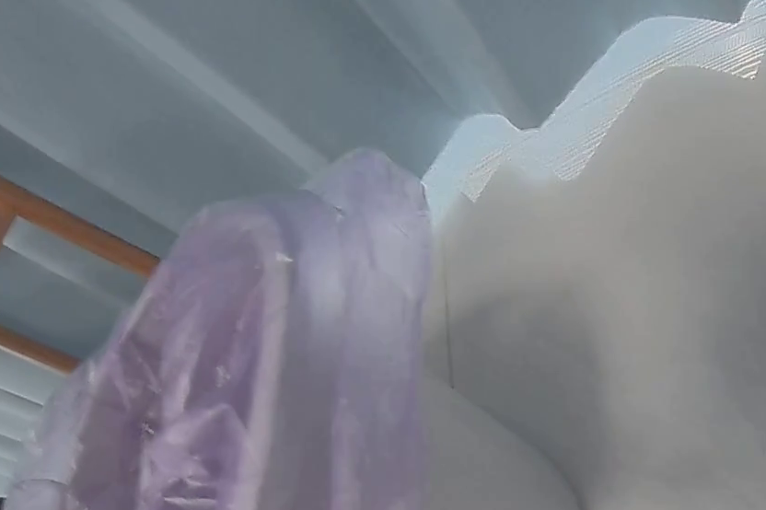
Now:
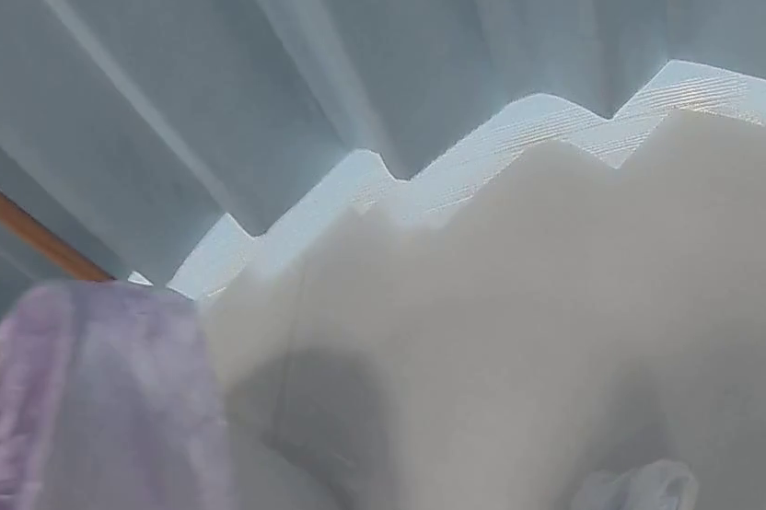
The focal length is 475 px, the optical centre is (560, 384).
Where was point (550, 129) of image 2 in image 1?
[669, 53]
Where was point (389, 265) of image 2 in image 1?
[540, 216]
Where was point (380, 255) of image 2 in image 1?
[526, 209]
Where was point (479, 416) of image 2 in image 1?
[695, 342]
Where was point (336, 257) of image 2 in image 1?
[476, 224]
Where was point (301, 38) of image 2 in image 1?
[393, 7]
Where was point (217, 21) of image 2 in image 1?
[302, 8]
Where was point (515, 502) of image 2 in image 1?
[763, 424]
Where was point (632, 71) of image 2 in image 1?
out of view
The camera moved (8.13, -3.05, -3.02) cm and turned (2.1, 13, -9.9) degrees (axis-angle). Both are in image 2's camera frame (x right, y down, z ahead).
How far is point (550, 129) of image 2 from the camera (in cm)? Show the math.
Same point in image 1: (669, 53)
Lens distortion: too large to triangulate
Estimated depth ≈ 48.2 cm
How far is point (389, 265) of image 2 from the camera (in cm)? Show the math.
Same point in image 1: (540, 216)
Lens distortion: too large to triangulate
Estimated depth ≈ 45.0 cm
